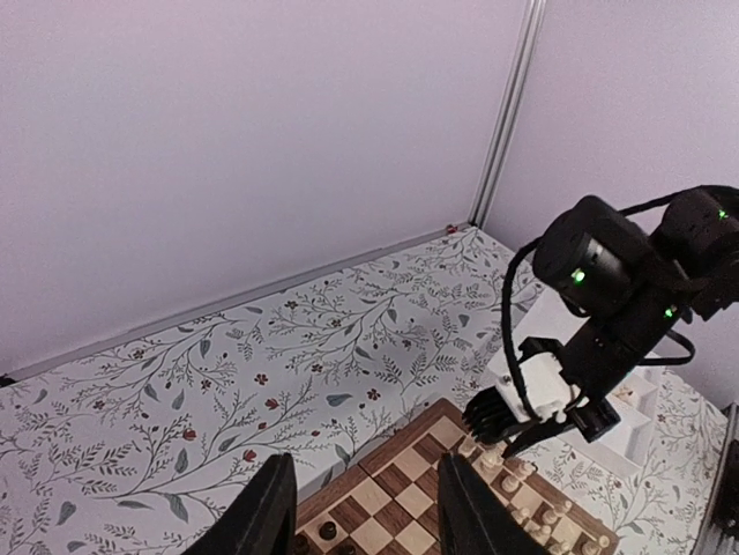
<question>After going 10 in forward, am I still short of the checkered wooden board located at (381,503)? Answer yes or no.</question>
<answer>No.</answer>
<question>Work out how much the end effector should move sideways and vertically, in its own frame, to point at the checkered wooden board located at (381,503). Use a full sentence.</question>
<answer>The in-plane displacement from the gripper axis to the checkered wooden board located at (381,503) amounts to 14 mm to the right and 263 mm down.</answer>
